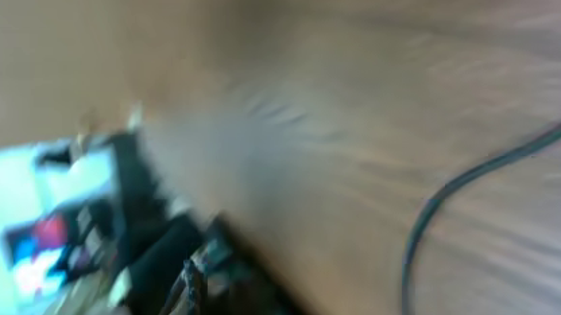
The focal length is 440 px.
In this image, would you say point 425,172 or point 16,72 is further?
point 16,72

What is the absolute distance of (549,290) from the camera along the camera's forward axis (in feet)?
0.75

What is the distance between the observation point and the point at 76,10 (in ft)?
2.52

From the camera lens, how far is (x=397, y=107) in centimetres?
28.2

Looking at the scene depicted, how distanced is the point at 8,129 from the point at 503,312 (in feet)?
2.73

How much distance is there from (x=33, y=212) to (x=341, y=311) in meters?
3.26

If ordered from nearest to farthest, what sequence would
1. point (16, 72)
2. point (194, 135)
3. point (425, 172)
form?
point (425, 172) → point (194, 135) → point (16, 72)

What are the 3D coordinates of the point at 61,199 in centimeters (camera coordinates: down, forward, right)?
(32.1, 310.6, -163.6)

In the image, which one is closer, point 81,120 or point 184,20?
point 184,20

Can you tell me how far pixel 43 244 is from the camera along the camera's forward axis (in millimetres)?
2796

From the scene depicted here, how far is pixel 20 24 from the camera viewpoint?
0.73 m

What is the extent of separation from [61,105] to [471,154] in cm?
78.7

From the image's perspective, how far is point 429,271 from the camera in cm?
29.2

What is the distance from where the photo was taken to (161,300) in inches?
16.68

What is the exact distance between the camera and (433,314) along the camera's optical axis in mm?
299

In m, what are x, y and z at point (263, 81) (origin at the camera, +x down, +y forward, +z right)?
(-0.072, 0.409, -0.017)

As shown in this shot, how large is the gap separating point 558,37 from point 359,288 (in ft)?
0.76

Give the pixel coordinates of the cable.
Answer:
[438,199]
